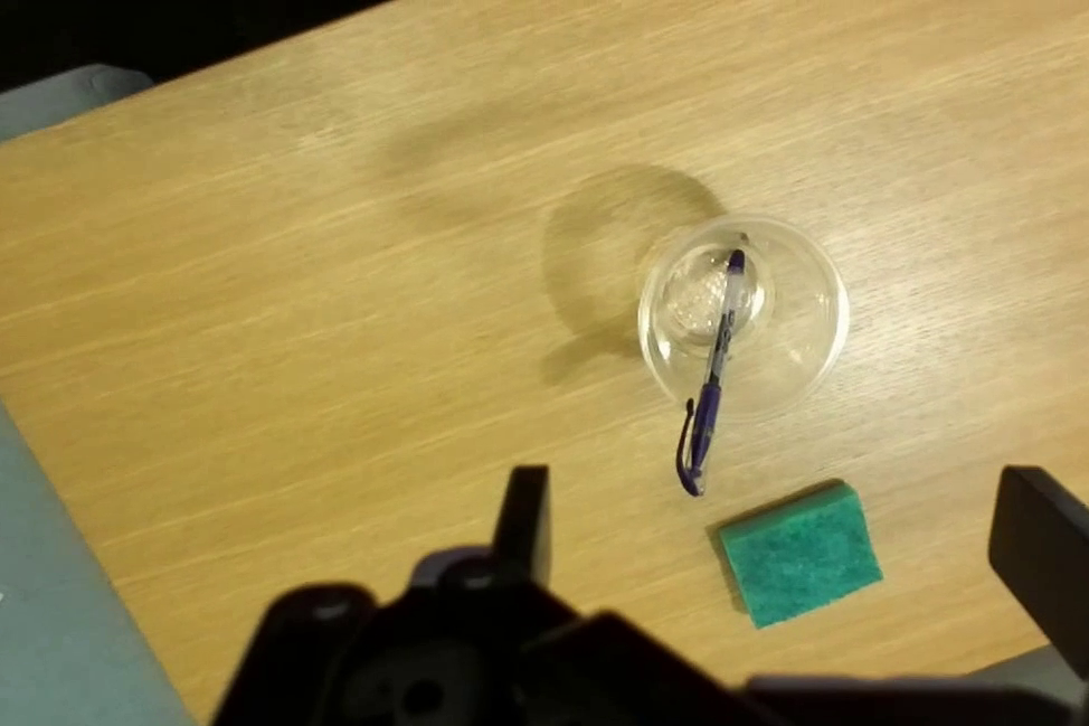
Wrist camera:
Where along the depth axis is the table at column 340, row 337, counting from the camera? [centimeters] 41.9
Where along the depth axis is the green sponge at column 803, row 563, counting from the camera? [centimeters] 47.3
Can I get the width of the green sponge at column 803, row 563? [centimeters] 8.3
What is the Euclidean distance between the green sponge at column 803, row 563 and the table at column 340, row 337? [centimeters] 28.4
